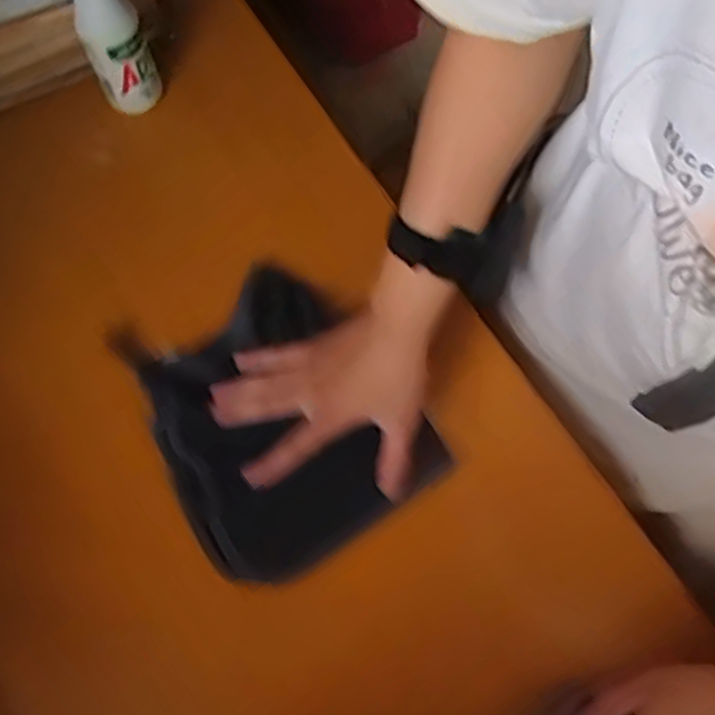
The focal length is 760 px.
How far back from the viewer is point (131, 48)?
61.5 centimetres

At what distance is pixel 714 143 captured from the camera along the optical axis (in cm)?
28.8

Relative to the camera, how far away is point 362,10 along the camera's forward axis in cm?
96.3

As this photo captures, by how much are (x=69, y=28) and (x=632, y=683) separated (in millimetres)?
654

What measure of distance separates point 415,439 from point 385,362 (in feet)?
0.193

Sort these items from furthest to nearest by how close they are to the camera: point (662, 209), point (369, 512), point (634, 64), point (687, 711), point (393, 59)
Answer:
point (393, 59) → point (369, 512) → point (687, 711) → point (662, 209) → point (634, 64)

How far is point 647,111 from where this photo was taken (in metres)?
0.321

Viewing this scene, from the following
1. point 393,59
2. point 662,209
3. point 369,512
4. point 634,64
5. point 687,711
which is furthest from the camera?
point 393,59

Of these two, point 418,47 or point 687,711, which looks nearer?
point 687,711

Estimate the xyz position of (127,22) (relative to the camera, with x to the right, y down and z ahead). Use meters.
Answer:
(-0.181, -0.264, 0.598)

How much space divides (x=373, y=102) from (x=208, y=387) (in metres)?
0.597

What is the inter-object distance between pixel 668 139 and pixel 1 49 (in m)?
0.555

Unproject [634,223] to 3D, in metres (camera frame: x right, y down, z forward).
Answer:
(0.149, -0.072, 0.409)

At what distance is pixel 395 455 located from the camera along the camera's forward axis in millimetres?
536

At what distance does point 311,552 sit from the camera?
54.7 centimetres

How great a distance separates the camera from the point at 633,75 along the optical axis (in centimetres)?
31.3

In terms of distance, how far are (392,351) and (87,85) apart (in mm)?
390

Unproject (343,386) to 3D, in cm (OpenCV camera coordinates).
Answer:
(-1.0, 2.1, 54.7)

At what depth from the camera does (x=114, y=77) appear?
2.075ft

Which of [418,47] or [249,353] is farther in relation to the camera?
[418,47]

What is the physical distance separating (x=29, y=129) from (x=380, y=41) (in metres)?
0.500

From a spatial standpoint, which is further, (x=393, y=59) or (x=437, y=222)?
(x=393, y=59)

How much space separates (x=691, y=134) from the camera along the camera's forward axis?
29.6 cm
